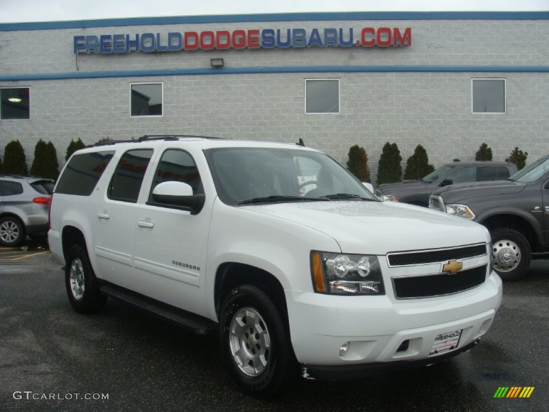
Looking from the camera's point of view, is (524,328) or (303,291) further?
(524,328)

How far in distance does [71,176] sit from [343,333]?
14.4 feet

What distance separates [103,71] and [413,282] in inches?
656

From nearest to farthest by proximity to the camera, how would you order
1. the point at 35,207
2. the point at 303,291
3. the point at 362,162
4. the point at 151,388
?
the point at 303,291, the point at 151,388, the point at 35,207, the point at 362,162

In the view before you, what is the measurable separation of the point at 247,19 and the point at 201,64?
2.05m

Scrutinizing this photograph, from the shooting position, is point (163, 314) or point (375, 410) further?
point (163, 314)

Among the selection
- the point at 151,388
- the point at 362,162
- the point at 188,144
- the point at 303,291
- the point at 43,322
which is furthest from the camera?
the point at 362,162

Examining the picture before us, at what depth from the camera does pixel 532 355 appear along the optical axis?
455 centimetres

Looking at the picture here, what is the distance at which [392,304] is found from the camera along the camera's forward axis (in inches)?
126

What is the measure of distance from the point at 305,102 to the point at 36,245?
896cm

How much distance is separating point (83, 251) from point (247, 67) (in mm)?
12488

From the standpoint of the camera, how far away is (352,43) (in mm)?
16938

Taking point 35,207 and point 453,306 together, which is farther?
point 35,207

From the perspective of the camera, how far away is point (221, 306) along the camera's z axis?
3.93 meters

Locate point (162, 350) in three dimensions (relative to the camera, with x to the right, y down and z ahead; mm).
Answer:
(-991, 1276, 4805)

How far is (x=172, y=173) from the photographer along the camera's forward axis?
185 inches

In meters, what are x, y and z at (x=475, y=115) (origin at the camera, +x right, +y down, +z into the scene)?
(6.32, -2.84, 17.02)

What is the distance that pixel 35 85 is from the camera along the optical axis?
59.6 feet

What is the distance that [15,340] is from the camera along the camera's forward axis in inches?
199

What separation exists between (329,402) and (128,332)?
2454 millimetres

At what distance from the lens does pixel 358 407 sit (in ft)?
11.7

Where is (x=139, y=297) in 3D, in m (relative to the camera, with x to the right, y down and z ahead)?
(-1.25, 0.84, 5.00)

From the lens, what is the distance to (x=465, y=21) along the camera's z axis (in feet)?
55.7
